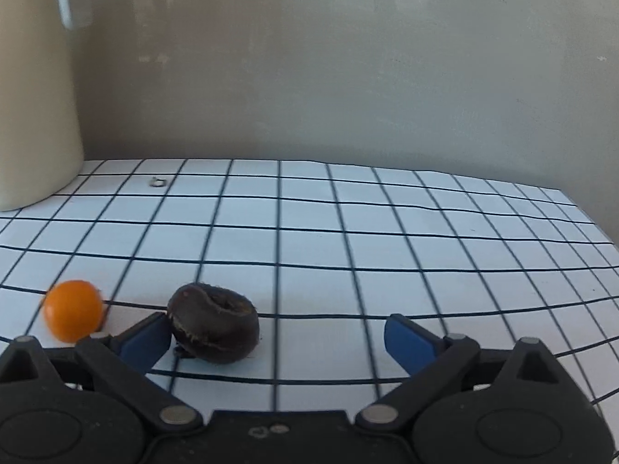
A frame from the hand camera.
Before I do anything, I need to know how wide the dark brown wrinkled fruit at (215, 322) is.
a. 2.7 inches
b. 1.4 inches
b

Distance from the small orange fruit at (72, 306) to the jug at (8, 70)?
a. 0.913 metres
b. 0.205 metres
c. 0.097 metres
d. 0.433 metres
b

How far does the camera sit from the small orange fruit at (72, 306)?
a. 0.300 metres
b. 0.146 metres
b

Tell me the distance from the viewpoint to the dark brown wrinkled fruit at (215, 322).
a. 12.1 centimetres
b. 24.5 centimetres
a

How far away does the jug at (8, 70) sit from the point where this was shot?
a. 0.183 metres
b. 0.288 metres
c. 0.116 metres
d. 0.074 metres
a

